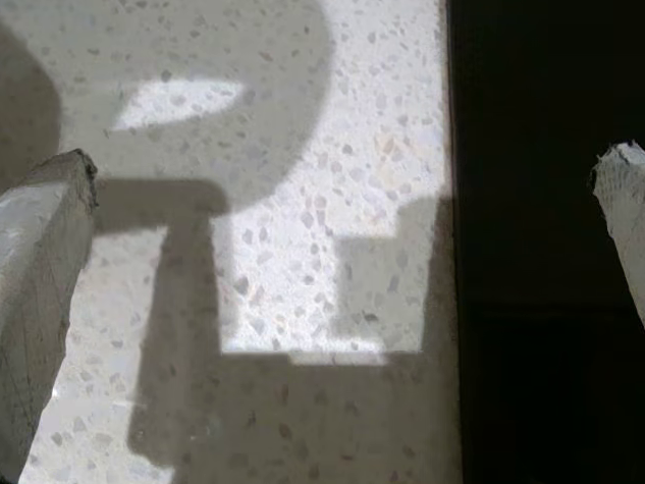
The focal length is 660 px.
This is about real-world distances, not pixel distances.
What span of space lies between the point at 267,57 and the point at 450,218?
74mm

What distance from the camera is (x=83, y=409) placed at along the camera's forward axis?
159 mm

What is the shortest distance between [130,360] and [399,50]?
12.0 centimetres

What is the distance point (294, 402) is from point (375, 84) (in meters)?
0.096

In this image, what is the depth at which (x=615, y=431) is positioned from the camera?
0.161 metres

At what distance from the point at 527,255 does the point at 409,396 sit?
0.160 feet

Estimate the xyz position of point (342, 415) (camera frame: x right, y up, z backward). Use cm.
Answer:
(0.5, -4.1, -16.1)

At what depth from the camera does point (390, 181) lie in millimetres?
186

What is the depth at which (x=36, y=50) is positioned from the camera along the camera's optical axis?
19.7 cm

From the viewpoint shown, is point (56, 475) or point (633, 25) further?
point (633, 25)

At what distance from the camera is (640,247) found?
0.354 ft

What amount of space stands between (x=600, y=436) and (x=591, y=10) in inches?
5.13

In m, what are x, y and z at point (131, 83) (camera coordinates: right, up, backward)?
(-0.057, 0.048, -0.194)

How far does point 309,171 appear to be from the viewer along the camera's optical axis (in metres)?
0.186

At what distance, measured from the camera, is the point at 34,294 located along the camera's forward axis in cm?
9.3

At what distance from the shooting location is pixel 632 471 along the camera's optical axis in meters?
0.158

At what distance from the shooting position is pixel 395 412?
162mm

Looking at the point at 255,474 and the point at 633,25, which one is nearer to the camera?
the point at 255,474

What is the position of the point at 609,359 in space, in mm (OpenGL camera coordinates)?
(70, -28, -167)

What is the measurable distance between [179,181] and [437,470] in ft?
0.325
